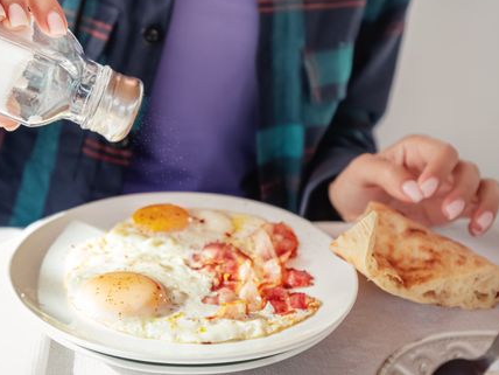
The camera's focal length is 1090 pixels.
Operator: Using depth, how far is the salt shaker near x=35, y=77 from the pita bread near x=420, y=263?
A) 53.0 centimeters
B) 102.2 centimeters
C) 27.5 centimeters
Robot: C
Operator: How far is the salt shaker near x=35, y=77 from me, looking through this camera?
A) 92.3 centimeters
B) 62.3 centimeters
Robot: B
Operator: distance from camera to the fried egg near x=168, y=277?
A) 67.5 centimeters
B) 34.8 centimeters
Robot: A
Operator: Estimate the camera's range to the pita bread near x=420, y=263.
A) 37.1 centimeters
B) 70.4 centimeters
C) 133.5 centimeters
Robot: B
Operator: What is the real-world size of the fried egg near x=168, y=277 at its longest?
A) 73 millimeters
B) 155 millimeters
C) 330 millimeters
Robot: B
